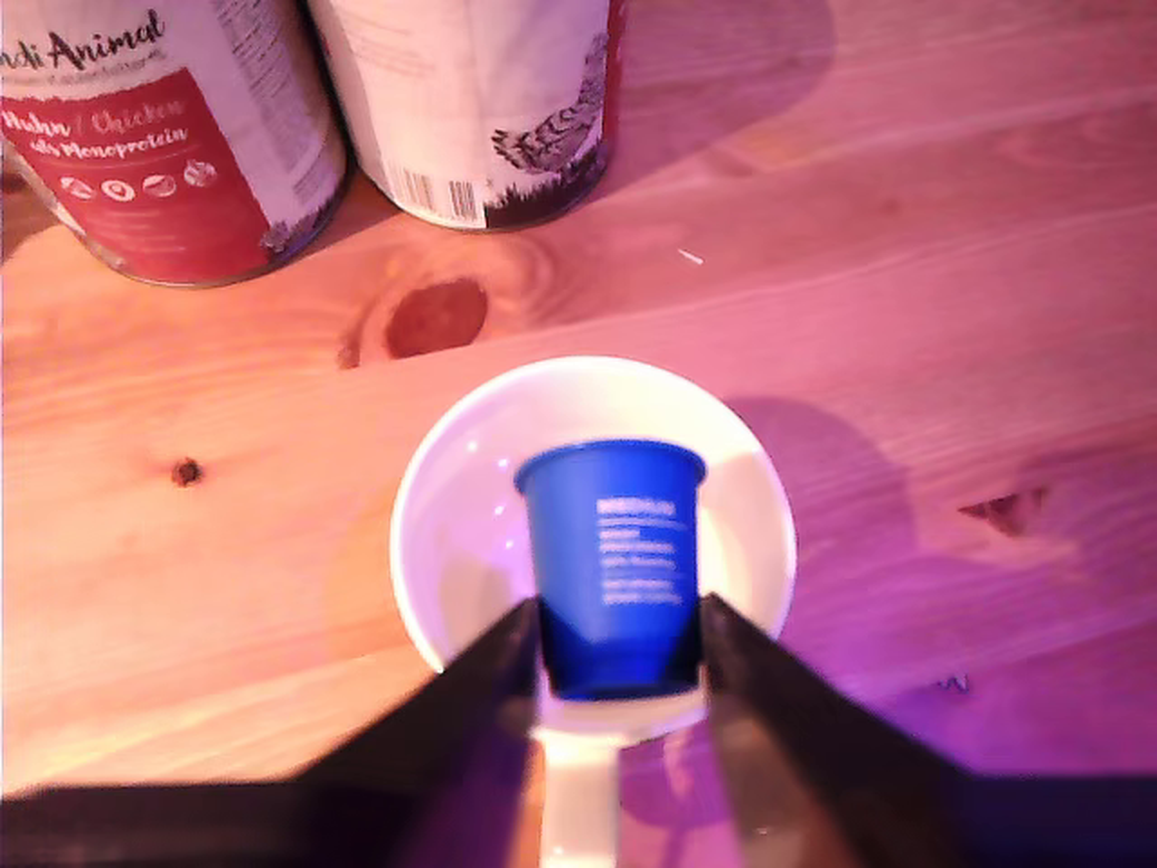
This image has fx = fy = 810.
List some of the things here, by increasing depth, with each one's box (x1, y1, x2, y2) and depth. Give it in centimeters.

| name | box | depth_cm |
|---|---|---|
| white mug | [390, 356, 795, 868] | 18.8 |
| pet food can | [0, 0, 347, 286] | 21.7 |
| pet food can | [309, 0, 626, 230] | 23.0 |

